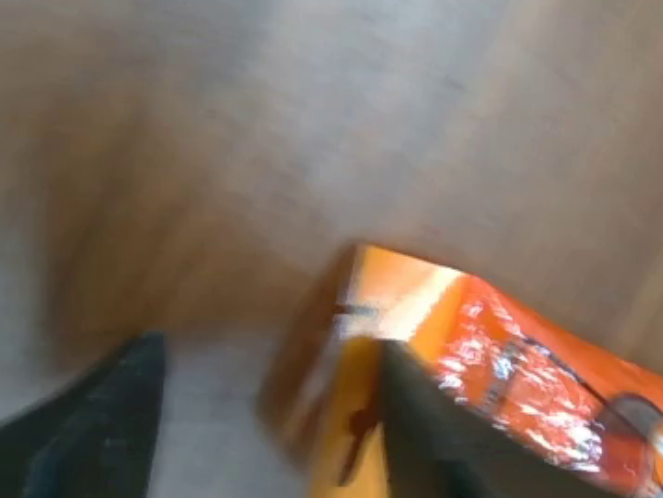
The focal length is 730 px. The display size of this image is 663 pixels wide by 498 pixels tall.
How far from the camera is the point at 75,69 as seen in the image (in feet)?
0.427

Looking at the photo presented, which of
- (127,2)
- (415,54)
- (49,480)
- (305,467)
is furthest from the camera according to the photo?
(305,467)

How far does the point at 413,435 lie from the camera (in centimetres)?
9.9

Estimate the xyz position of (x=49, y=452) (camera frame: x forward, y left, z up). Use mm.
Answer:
(85, 34, -24)

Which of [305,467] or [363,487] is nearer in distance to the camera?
[363,487]

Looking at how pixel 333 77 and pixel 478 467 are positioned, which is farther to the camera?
pixel 333 77

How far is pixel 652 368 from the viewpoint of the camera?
198 mm

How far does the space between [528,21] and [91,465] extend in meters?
0.123

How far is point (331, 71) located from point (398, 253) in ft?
0.138

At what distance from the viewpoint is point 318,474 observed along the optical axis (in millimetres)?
151

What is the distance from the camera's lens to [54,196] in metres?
0.136

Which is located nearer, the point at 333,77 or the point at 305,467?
the point at 333,77

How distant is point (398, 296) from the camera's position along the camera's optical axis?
154 mm

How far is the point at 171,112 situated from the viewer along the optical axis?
0.453 feet

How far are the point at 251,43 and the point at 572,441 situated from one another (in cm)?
10.7

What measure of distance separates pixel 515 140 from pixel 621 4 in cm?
3.8

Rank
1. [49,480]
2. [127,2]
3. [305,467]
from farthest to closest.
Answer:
[305,467], [127,2], [49,480]

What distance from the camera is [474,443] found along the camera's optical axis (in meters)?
0.091

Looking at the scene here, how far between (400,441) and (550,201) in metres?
0.084

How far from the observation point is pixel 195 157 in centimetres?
14.2

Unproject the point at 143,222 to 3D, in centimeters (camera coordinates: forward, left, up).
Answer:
(14.3, 3.7, 0.5)

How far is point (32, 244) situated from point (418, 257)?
8.2 cm

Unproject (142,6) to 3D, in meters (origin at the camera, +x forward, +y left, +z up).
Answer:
(0.130, 0.035, 0.044)
